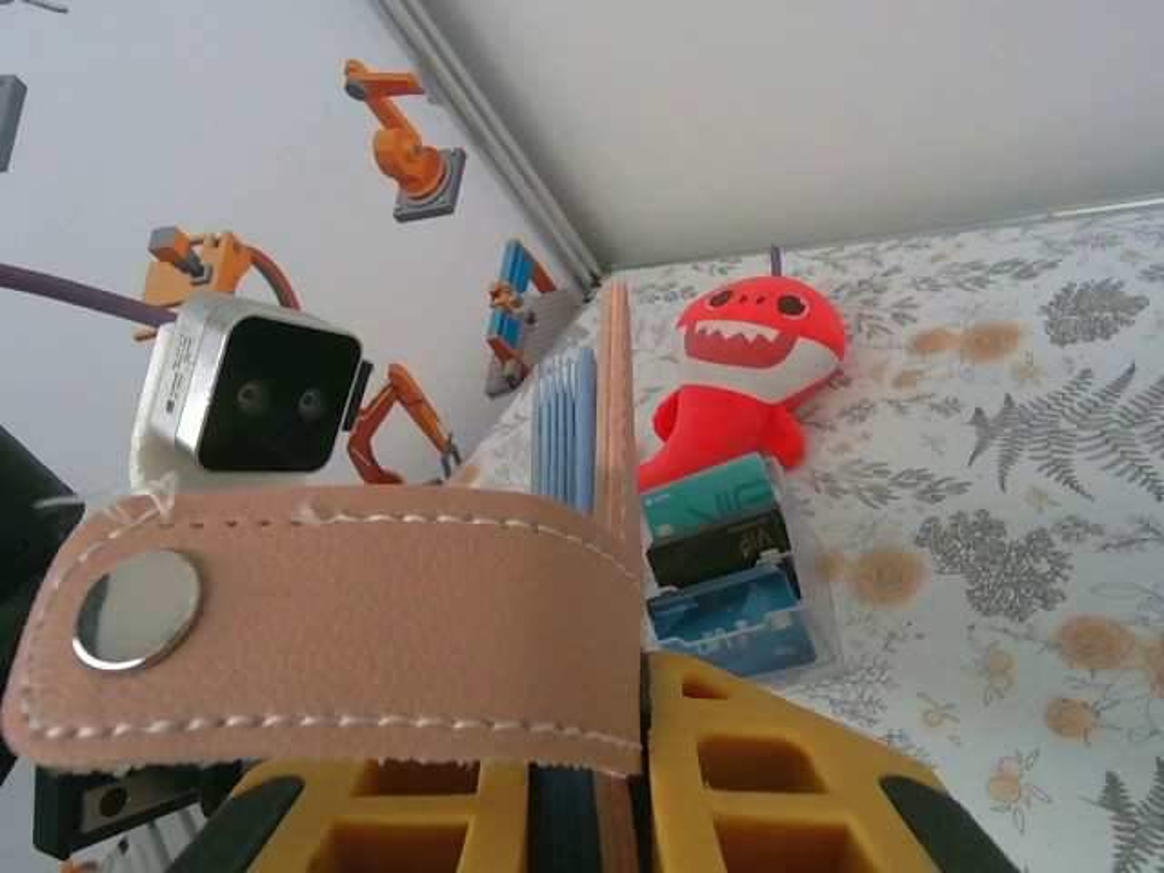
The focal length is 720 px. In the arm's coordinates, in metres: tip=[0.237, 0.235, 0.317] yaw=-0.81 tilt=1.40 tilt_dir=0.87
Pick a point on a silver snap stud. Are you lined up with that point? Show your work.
Silver snap stud: at (137, 610)
Spot straight below the gripper: below the picture
Error right in the picture ≈ -0.007 m
Error up in the picture ≈ -0.019 m (measured parallel to the ground, though from here the point appears above the landing spot)
Picture right, in the arm's axes = (cos(yaw), sin(yaw)) = (cos(-0.81), sin(-0.81)) = (0.689, -0.724)
Picture up, in the arm's axes = (-sin(yaw), cos(yaw)) = (0.724, 0.689)
Move = error right × picture right + error up × picture up = -0.007 × (0.689, -0.724) + (-0.019) × (0.724, 0.689) = (-0.019, -0.008) m
New position = tip + move = (0.237, 0.235) + (-0.019, -0.008) = (0.218, 0.227) m
Length of the move = √((-0.019)² + (-0.008)²) = 0.021 m
Lined up (within 0.02 m)? 0.021 ≥ 0.02, so no
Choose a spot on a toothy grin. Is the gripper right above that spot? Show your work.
Toothy grin: at (755, 364)
Spot straight below the gripper: below the picture
Error right in the picture ≈ 0.001 m
Error up in the picture ≈ 0.381 m
Picture right, in the arm's axes = (cos(yaw), sin(yaw)) = (cos(-0.81), sin(-0.81)) = (0.689, -0.724)
Picture up, in the arm's axes = (-sin(yaw), cos(yaw)) = (0.724, 0.689)
Move = error right × picture right + error up × picture up = 0.001 × (0.689, -0.724) + 0.381 × (0.724, 0.689) = (0.277, 0.262) m
New position = tip + move = (0.237, 0.235) + (0.277, 0.262) = (0.514, 0.497) m
Length of the move = √(0.277² + 0.262²) = 0.381 m
Lined up (within 0.02 m)? 0.381 ≥ 0.02, so no
